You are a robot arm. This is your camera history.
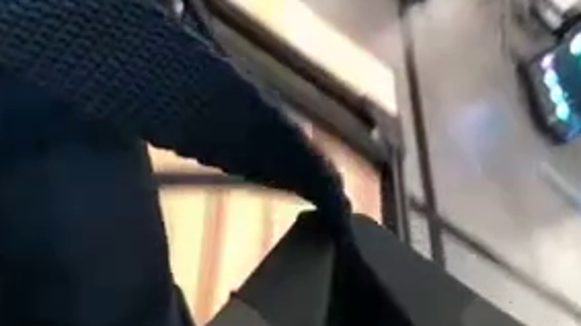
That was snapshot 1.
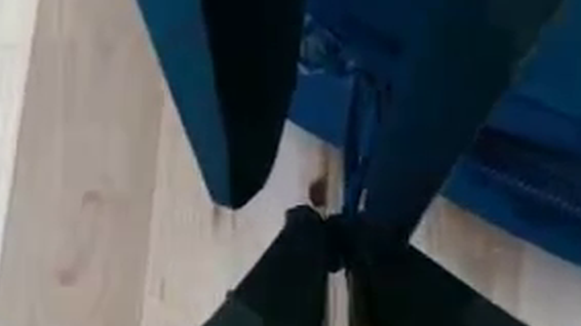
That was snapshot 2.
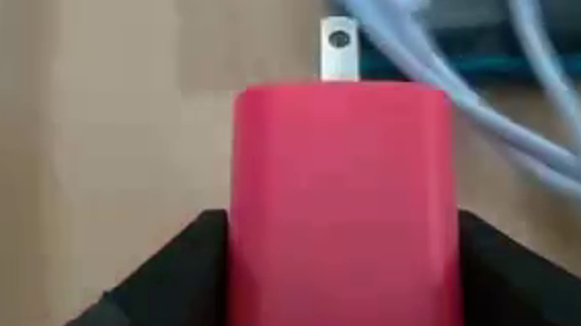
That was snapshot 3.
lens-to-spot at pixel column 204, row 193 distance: 0.14 metres
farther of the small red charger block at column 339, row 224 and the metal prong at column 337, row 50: the metal prong
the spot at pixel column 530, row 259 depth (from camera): 0.09 metres
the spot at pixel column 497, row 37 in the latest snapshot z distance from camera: 0.14 metres
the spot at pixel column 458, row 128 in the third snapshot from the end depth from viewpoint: 2.78 metres
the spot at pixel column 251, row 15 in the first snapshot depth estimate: 0.68 metres
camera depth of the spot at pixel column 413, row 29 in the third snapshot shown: 0.14 metres
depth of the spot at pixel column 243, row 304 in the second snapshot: 0.07 metres
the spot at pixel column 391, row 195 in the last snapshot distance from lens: 0.09 metres
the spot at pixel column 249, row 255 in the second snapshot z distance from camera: 0.20 metres
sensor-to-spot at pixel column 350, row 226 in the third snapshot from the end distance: 0.10 metres
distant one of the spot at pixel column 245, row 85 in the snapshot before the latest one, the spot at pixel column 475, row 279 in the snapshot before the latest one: the spot at pixel column 475, row 279 in the snapshot before the latest one
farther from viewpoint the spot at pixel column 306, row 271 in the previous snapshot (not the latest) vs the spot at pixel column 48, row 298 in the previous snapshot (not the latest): the spot at pixel column 48, row 298 in the previous snapshot (not the latest)
